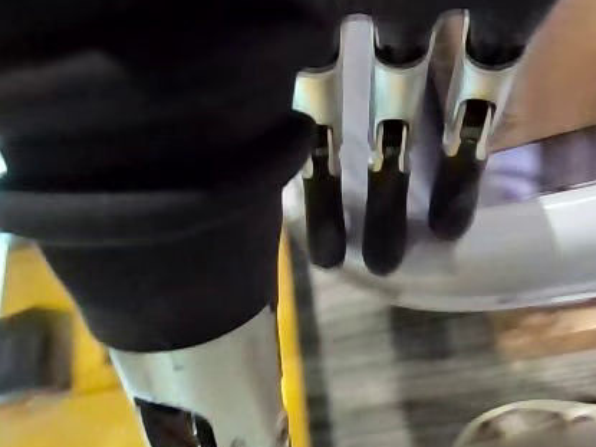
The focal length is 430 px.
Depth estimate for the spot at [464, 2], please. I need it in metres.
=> 0.066 m.
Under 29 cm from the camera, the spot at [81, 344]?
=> No.
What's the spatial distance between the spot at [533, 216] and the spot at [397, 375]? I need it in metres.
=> 0.534 m.
